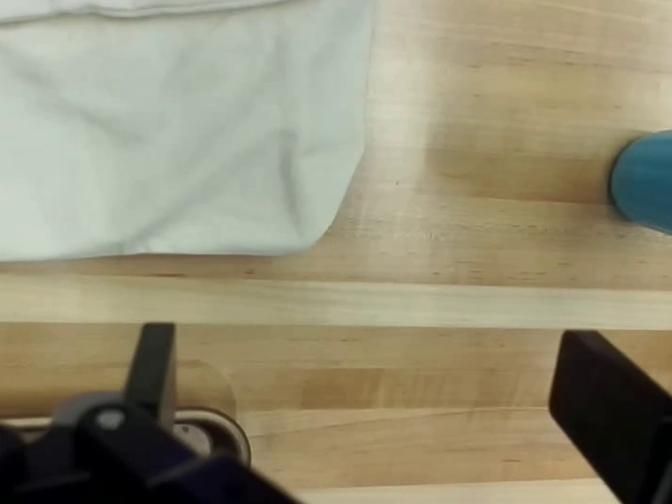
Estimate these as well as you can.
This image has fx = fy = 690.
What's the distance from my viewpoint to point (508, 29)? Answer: 40.1 cm
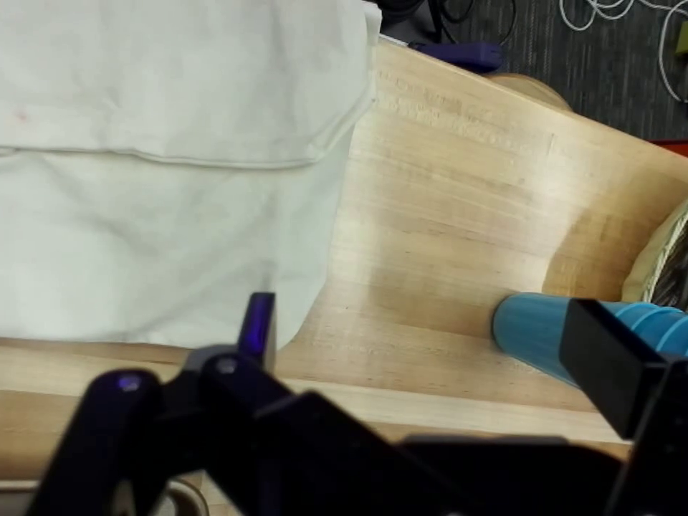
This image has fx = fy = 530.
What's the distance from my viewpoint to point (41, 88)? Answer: 30.0 cm
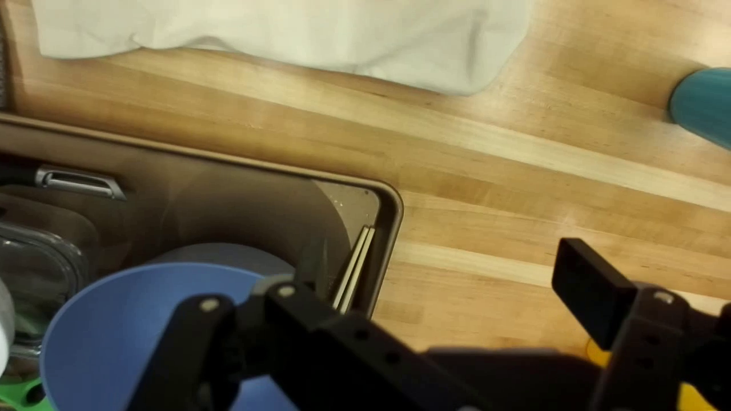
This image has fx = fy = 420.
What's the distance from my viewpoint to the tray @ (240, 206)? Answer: 38.6 cm
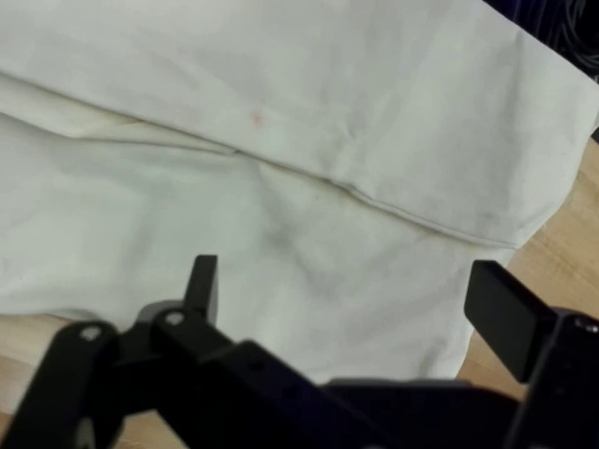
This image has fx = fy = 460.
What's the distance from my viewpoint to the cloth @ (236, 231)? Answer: 24.0 cm
